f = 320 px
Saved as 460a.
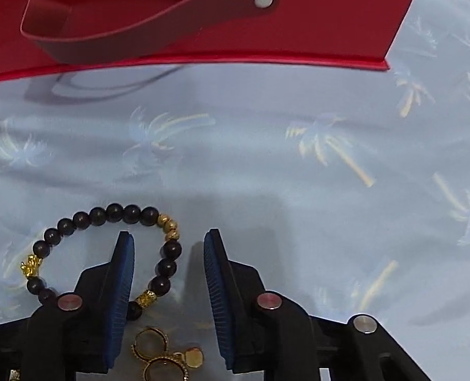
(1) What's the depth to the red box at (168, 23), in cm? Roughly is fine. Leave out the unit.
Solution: 14
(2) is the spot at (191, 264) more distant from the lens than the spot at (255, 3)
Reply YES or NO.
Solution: NO
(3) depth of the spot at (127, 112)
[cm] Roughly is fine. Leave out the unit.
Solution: 17
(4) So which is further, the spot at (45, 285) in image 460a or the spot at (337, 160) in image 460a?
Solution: spot at (337, 160) in image 460a
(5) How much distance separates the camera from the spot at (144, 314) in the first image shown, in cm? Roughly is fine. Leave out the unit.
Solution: 12
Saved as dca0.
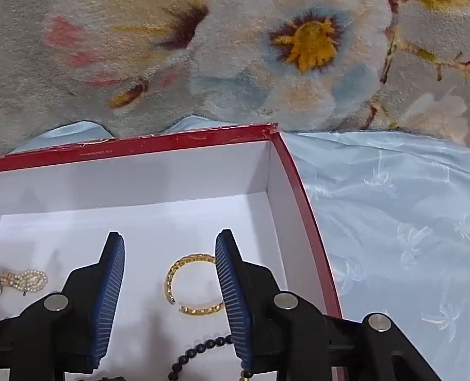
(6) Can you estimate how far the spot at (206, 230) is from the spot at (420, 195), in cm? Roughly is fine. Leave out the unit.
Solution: 24
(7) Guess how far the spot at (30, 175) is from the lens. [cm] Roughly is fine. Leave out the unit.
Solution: 27
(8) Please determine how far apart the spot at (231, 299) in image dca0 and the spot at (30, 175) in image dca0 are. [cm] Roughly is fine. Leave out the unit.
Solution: 27
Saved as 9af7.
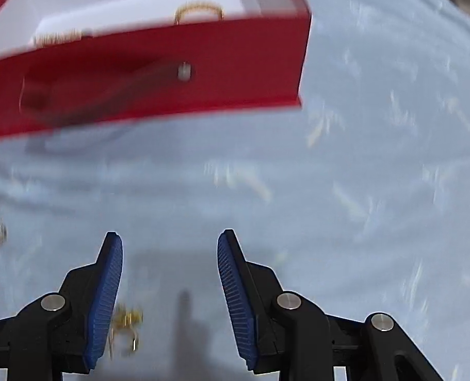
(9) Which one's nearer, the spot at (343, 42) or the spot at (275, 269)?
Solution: spot at (275, 269)
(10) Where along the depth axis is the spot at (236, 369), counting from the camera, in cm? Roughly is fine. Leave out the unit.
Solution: 16
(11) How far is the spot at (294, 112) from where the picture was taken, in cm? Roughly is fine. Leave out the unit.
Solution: 27
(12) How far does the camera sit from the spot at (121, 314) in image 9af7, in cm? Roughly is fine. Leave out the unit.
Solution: 17
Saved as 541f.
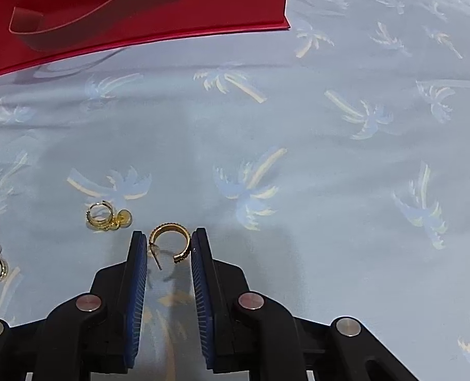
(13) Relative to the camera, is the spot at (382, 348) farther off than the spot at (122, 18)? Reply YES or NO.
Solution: NO
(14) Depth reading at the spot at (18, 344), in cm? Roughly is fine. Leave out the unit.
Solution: 6
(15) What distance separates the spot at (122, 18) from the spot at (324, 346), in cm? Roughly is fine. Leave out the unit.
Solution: 25
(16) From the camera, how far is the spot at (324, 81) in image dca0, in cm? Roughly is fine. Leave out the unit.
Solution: 32
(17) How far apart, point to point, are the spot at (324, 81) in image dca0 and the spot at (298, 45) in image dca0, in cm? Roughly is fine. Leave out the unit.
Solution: 5
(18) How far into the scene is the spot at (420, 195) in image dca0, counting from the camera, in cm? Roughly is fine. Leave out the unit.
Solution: 32
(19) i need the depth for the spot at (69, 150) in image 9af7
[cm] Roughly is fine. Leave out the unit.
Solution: 25
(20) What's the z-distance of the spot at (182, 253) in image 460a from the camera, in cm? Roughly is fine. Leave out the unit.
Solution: 13
